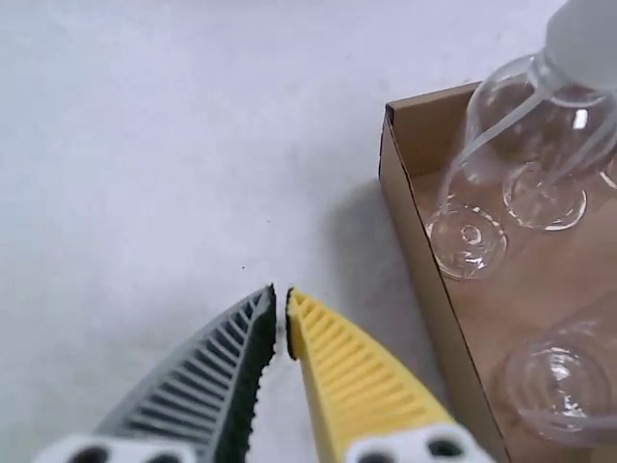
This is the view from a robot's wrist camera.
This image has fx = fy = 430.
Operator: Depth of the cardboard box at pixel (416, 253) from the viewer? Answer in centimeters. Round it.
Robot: 17 cm.
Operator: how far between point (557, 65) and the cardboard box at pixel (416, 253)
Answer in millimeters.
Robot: 82 mm.
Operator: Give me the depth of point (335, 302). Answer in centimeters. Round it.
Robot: 19 cm.
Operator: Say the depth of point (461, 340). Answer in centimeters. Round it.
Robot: 13 cm.
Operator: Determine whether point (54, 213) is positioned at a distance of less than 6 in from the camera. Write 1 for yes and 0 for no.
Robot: 0
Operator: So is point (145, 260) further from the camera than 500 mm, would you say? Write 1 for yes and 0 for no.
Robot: 0
